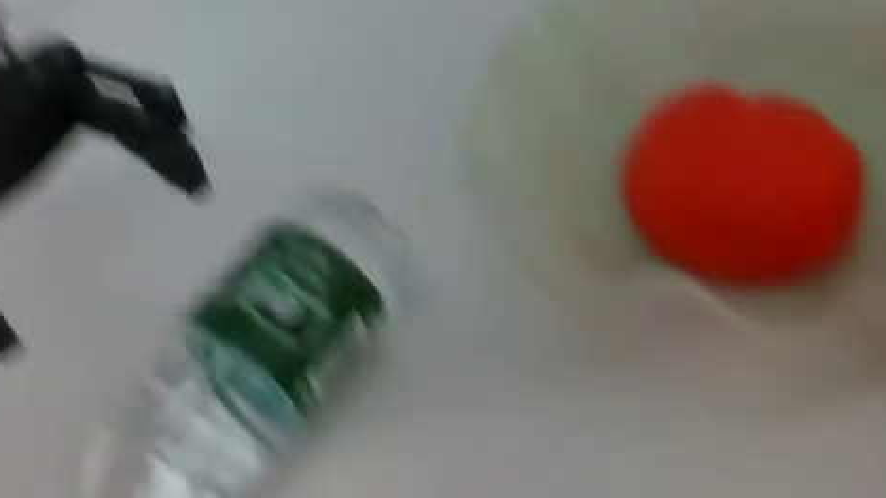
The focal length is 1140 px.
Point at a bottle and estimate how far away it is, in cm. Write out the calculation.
Position in the image: (256, 360)
Edges: (174, 330), (304, 438)
Size in pixels = sqrt((304 - 174)**2 + (438 - 330)**2) = 169 px
Physical size ~ 6.0 cm
Depth = focal length * physical size / size in pixels = 1140 * 6.0 / 169 = 40.5 cm
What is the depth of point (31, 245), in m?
0.547
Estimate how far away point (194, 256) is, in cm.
51.7
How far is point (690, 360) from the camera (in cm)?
41.8
